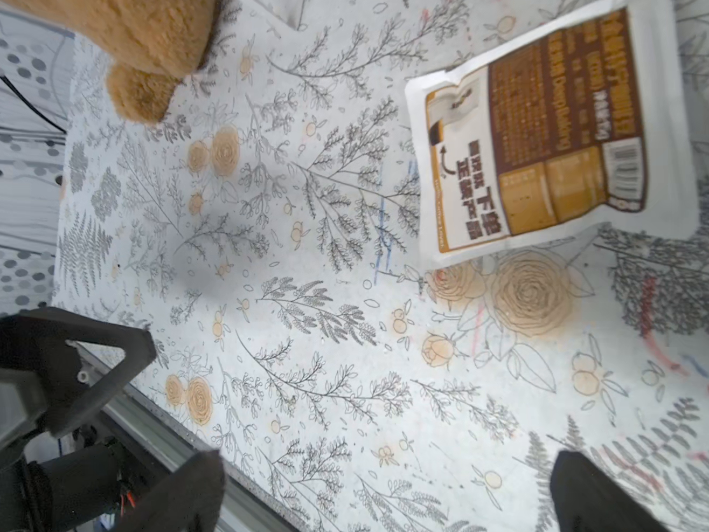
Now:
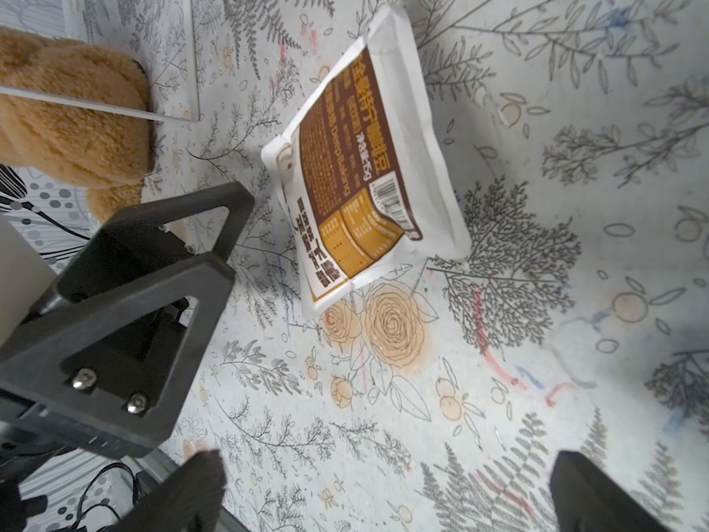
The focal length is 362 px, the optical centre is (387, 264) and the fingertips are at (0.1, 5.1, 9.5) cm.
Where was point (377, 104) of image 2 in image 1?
[629, 67]
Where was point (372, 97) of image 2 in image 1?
[624, 58]
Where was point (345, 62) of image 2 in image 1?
[584, 16]
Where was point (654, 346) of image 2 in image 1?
out of view
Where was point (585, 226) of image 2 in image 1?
out of view
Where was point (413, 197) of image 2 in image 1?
[654, 168]
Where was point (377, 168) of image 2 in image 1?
[617, 130]
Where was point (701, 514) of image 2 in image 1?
out of view
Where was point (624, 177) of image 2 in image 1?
out of view
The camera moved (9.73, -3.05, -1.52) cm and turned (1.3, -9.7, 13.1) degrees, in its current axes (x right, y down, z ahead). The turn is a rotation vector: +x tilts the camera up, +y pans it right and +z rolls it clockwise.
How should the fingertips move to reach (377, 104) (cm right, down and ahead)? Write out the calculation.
Match in image 1: (629, 67)
Lens distortion: small
Without the rotation = (629, 67) rotated by (-1.3, 9.7, -13.1) degrees = (665, -10)
Disparity in x = 665 - 377 = 288 px
Pixels from centre = 665 - 387 = 278 px
Depth = (focal length * move right - pixels from centre * move ahead) / disparity = (362 * 9.73 - 278 * (-1.52)) / 288 = (3522.26 - (-422.56)) / 288 = 3944.82 / 288 = 13.7 cm
Right of the camera: about -0.4 cm
Down from the camera: about -5.7 cm
Offset = (right, down, depth) - fingertips = (-0.4, -5.7, 13.7) - (0.1, 5.1, 9.5) = (-0.5, -10.8, 4.2) cm
Would closing now pinch that exact spot? no
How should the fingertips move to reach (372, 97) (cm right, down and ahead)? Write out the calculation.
Match in image 1: (624, 58)
Lens distortion: small
Without the rotation = (624, 58) rotated by (-1.3, 9.7, -13.1) degrees = (656, -17)
Disparity in x = 656 - 372 = 284 px
Pixels from centre = 656 - 387 = 269 px
Depth = (focal length * move right - pixels from centre * move ahead) / disparity = (362 * 9.73 - 269 * (-1.52)) / 284 = (3522.26 - (-408.88)) / 284 = 3931.14 / 284 = 13.8 cm
Right of the camera: about -0.6 cm
Down from the camera: about -6.0 cm
Offset = (right, down, depth) - fingertips = (-0.6, -6.0, 13.8) - (0.1, 5.1, 9.5) = (-0.7, -11.1, 4.3) cm
Would closing now pinch that exact spot? no
